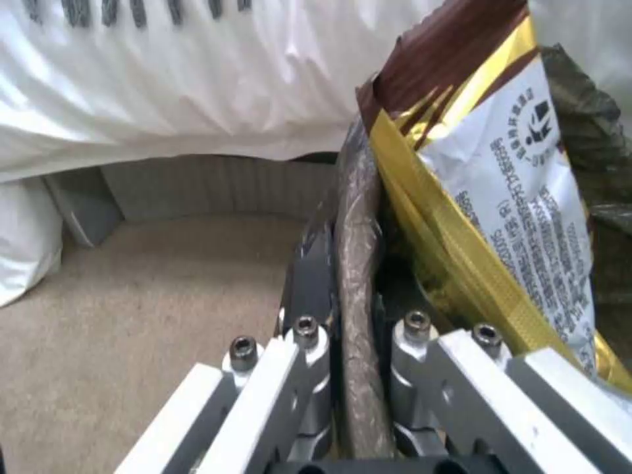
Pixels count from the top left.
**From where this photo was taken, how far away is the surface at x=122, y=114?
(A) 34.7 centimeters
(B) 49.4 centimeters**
B

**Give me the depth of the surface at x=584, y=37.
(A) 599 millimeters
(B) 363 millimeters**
B

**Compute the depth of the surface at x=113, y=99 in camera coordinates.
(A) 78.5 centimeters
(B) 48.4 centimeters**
B

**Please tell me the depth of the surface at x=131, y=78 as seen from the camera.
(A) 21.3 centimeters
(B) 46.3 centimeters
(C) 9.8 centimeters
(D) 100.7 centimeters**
B

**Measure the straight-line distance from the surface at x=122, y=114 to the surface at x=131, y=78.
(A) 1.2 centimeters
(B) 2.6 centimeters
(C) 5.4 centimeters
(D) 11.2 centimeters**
C

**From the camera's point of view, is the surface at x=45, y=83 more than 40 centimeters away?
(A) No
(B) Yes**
B

